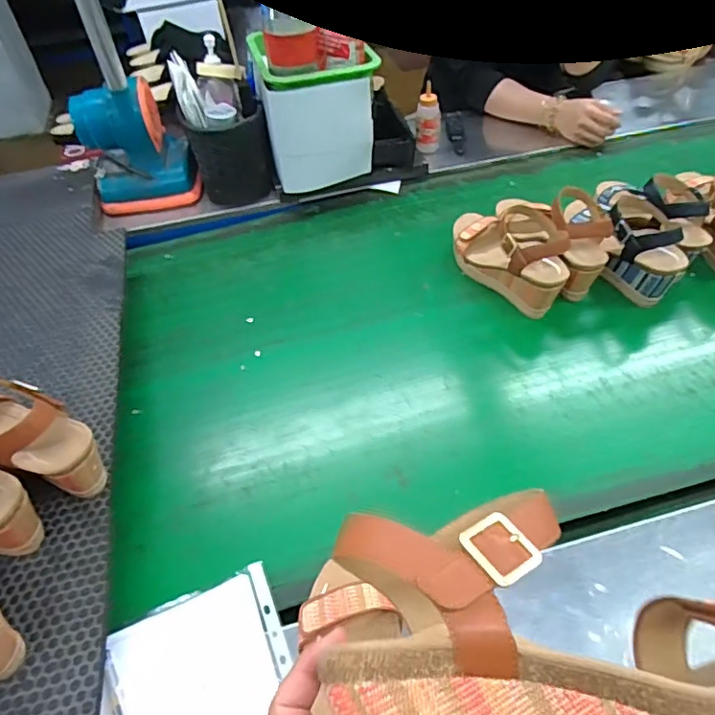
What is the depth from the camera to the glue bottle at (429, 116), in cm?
113.1
